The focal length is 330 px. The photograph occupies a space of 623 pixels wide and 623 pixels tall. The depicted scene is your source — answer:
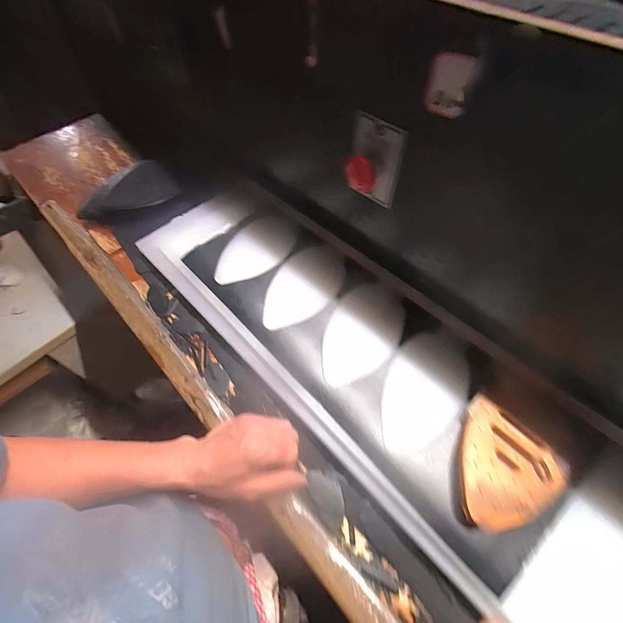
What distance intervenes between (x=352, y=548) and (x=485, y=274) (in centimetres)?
34.9

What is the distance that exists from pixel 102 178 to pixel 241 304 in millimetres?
499

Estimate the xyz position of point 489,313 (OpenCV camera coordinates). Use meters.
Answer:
(0.219, 0.002, 0.411)

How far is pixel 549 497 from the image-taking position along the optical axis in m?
0.333

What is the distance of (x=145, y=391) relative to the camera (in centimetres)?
119.2

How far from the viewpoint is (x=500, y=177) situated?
1.075ft

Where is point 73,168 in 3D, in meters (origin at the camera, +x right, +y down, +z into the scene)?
(-0.532, -0.320, 0.749)

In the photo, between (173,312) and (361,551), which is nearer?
(361,551)

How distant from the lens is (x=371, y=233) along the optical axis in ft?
1.392

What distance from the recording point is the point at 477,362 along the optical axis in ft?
1.389

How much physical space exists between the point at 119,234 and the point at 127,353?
52.3cm

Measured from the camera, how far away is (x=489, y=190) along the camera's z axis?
0.339m

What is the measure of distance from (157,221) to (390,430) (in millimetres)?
541

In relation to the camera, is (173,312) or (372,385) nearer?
(372,385)

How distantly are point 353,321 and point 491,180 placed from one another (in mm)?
232

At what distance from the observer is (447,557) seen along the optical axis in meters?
0.338

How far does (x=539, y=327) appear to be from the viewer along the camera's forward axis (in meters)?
0.408

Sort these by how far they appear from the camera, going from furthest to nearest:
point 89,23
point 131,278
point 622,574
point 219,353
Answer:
point 89,23, point 131,278, point 219,353, point 622,574

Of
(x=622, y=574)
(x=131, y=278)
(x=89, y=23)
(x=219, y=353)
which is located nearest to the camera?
(x=622, y=574)

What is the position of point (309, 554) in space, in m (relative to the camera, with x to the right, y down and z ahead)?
(-0.002, 0.255, 0.352)

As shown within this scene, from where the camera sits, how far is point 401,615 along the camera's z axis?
0.345 m

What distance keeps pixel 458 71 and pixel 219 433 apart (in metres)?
0.419

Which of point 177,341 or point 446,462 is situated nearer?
point 446,462
